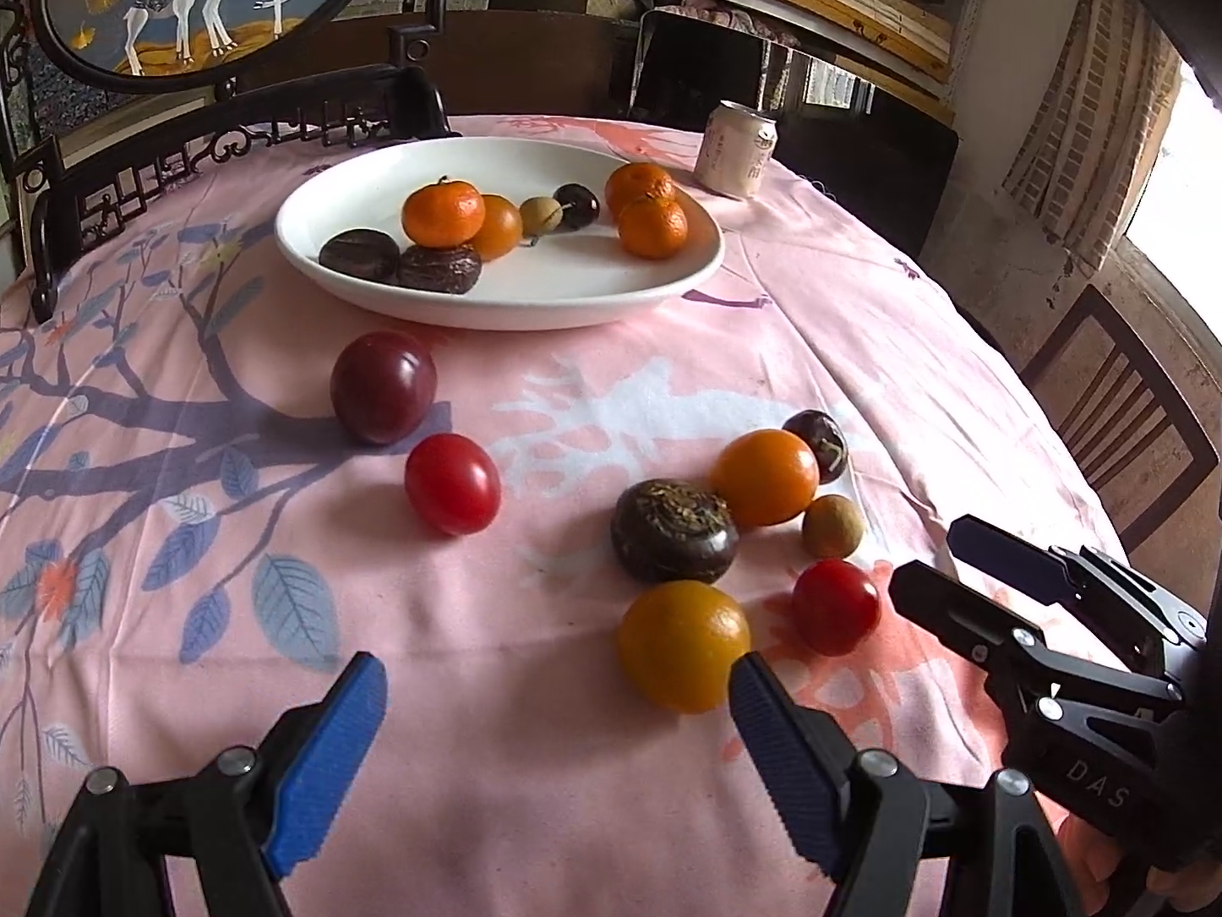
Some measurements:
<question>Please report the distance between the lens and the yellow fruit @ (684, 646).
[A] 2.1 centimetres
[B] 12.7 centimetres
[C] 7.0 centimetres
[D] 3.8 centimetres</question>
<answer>[B]</answer>
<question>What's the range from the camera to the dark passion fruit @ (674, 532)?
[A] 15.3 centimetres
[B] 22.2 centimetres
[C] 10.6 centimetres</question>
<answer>[A]</answer>
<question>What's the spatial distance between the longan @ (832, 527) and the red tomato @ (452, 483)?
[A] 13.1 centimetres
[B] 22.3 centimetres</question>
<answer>[A]</answer>
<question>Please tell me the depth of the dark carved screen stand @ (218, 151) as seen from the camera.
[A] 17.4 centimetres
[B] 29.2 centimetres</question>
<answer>[B]</answer>
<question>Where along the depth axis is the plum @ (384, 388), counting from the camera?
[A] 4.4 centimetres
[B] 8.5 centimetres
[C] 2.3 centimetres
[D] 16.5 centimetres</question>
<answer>[D]</answer>
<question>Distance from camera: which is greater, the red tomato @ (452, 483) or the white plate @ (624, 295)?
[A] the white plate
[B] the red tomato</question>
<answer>[A]</answer>
